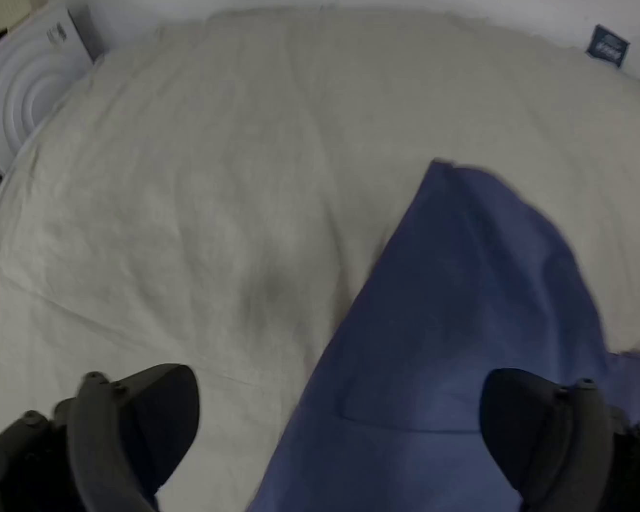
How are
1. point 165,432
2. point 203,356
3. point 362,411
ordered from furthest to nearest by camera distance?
point 203,356 → point 362,411 → point 165,432

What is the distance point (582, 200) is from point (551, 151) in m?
0.067

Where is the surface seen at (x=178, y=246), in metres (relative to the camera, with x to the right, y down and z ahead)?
(-0.116, -0.006, 0.208)

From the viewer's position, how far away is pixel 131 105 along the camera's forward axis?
0.332 meters

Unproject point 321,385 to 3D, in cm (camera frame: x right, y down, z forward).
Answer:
(0.0, 7.5, 14.8)

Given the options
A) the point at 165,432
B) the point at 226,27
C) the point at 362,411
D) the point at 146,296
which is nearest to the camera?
the point at 165,432

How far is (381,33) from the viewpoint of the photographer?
0.361 meters

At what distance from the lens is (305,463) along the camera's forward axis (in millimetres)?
126

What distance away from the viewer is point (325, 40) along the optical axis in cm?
35.3

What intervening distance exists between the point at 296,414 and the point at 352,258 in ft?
0.349

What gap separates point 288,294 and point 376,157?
13.8cm

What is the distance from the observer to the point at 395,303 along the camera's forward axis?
0.536 feet

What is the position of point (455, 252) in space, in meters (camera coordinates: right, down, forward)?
(0.092, -0.002, 0.172)

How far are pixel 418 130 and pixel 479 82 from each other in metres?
0.165

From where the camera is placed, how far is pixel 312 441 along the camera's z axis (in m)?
0.133

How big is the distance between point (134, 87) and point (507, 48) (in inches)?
27.97

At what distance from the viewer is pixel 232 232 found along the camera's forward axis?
0.207m

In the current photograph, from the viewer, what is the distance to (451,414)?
127 mm

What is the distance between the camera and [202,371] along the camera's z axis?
16.7cm

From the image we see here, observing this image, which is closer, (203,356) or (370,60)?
(203,356)

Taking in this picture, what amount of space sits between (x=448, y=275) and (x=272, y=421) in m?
0.145

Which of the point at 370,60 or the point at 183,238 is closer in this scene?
the point at 183,238

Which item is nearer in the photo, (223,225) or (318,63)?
(223,225)
